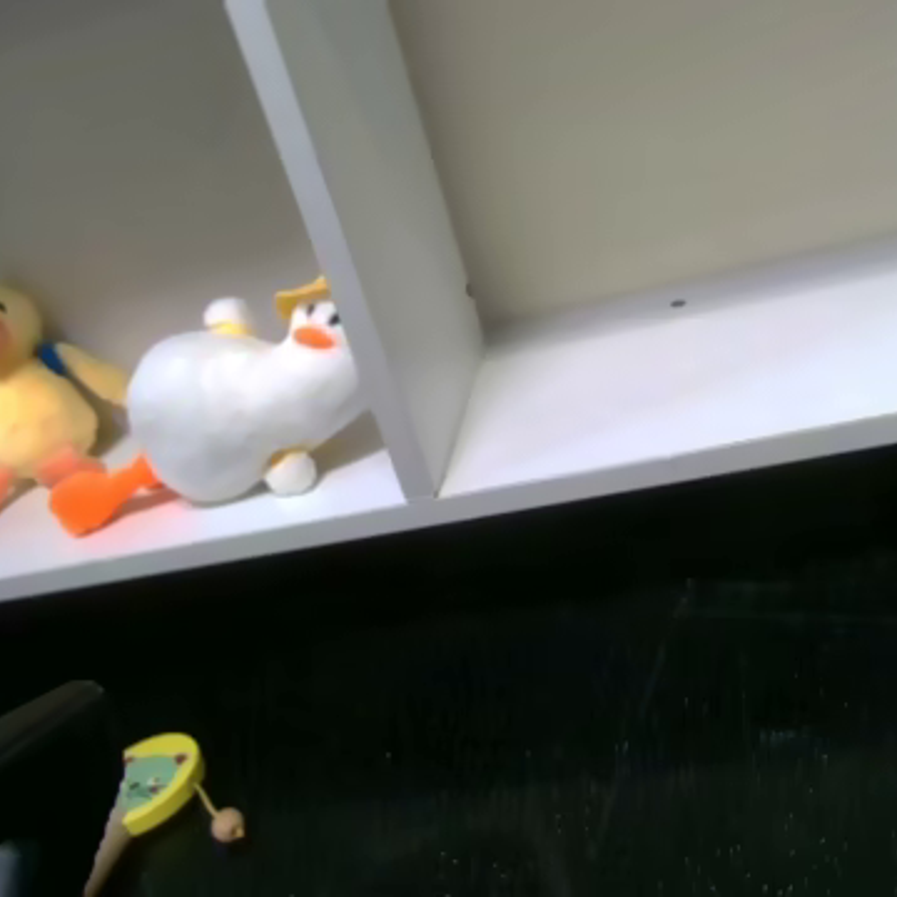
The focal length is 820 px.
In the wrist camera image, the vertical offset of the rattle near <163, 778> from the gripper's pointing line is 20.4 cm down.
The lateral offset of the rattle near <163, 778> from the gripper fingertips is 14.6 cm left.
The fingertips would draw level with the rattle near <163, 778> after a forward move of 15.8 cm.
